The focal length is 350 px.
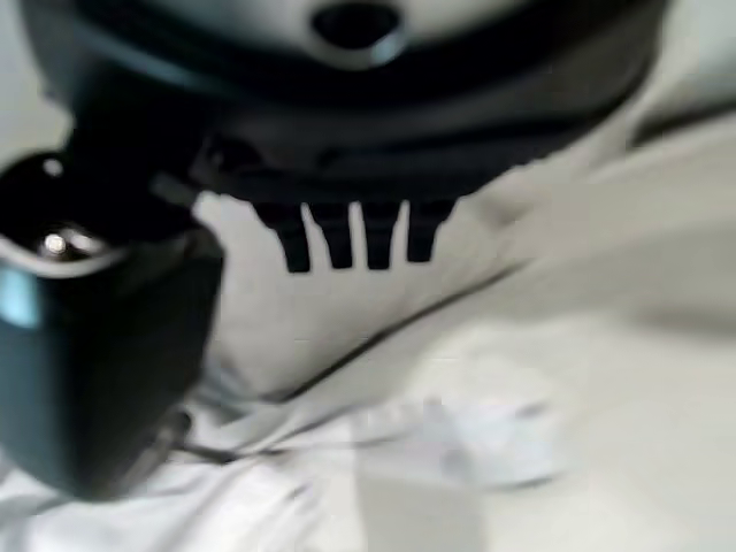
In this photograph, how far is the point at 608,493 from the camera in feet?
0.698

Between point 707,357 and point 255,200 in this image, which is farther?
point 707,357

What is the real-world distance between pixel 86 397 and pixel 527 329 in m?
0.332

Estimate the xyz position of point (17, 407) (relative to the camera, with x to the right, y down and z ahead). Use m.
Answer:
(-0.073, 0.025, 0.072)

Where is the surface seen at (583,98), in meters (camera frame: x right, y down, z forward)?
(0.039, -0.034, 0.062)

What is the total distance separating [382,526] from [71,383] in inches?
10.50

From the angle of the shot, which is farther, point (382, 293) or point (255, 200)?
point (382, 293)

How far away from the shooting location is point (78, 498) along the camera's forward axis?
84mm

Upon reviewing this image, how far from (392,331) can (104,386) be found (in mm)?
356

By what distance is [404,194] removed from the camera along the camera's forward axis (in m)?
0.074

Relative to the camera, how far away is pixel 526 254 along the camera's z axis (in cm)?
41.4

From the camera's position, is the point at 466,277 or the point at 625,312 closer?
the point at 625,312

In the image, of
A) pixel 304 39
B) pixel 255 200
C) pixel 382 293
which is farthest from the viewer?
pixel 382 293

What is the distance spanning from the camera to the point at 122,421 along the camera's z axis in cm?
7.9

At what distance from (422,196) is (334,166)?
0.85 inches

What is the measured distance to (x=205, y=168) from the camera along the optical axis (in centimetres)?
6.4

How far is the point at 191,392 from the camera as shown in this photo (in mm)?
93

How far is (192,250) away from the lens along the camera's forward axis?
0.073m

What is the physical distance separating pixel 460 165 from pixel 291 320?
35.5cm

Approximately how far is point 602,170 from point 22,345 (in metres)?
0.590

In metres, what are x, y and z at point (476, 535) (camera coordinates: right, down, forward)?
(0.073, 0.164, 0.232)

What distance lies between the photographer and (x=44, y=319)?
0.198 ft

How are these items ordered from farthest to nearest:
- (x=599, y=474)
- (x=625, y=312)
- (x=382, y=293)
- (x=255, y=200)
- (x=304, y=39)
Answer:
1. (x=382, y=293)
2. (x=625, y=312)
3. (x=599, y=474)
4. (x=255, y=200)
5. (x=304, y=39)
